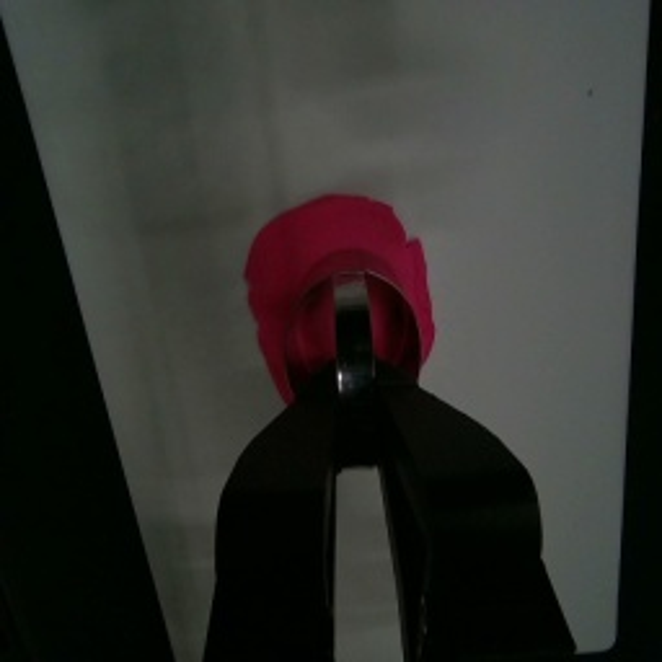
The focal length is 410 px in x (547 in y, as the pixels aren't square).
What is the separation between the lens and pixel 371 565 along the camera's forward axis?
0.811 ft

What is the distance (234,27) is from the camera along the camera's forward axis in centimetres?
18.6

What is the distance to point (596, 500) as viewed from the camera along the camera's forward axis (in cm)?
23.3

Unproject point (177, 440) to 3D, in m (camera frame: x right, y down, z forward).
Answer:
(-0.088, 0.047, 0.233)

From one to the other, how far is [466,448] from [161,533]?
0.735ft

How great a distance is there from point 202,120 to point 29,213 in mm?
98

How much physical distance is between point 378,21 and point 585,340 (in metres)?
0.160

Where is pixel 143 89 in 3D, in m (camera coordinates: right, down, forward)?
(-0.089, -0.088, 0.194)

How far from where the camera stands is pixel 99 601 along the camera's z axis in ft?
0.837

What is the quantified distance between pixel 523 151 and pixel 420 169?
50 mm

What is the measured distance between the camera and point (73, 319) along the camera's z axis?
0.217 metres

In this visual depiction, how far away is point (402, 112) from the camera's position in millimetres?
192

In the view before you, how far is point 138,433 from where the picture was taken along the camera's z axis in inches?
9.17

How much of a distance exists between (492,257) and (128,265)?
19.0 cm

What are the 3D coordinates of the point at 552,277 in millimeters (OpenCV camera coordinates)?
(115, -21, 207)

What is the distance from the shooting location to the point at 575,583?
0.805 ft

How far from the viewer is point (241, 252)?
208mm

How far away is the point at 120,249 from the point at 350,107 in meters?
0.130
